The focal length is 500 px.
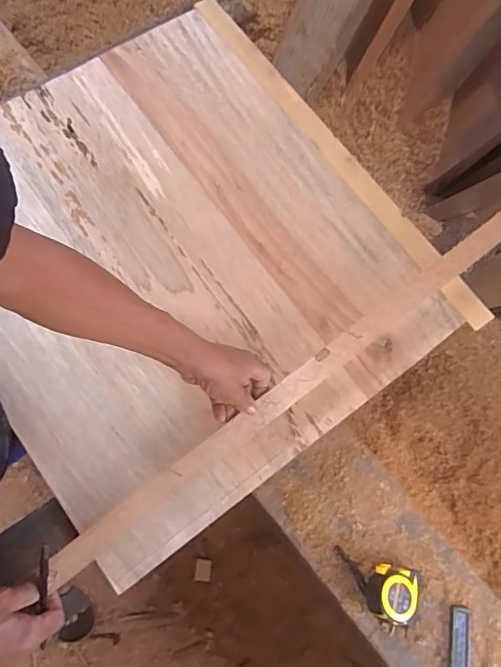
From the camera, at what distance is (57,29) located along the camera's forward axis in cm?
133.1

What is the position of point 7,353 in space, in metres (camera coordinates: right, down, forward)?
(-0.335, 0.027, 0.658)

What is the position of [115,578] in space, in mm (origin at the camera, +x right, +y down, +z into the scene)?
(-169, 301, 610)

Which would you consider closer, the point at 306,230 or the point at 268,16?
the point at 306,230

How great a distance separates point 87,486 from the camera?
633 millimetres

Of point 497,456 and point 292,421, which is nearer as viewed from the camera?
point 292,421

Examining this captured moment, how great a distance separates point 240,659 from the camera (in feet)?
3.990

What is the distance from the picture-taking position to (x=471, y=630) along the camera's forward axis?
71.9 centimetres

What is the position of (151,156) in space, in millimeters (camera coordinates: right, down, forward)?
(-157, -276, 767)

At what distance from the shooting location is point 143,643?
46.51 inches

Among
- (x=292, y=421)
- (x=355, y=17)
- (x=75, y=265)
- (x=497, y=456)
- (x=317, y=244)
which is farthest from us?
(x=497, y=456)

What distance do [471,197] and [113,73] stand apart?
69.9 cm

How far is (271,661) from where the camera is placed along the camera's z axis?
1224 mm

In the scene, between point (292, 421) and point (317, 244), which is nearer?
point (292, 421)

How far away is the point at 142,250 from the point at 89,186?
0.130 metres

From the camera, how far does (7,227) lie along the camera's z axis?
35.6 centimetres

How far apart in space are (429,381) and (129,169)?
802 millimetres

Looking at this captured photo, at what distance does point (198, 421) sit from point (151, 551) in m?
0.172

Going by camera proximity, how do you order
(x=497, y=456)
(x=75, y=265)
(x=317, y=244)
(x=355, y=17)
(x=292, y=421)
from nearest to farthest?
(x=75, y=265) < (x=292, y=421) < (x=317, y=244) < (x=355, y=17) < (x=497, y=456)

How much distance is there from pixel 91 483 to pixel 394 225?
58.7 centimetres

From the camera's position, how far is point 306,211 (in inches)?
31.09

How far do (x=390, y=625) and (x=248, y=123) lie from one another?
0.762 m

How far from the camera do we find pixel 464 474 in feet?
3.939
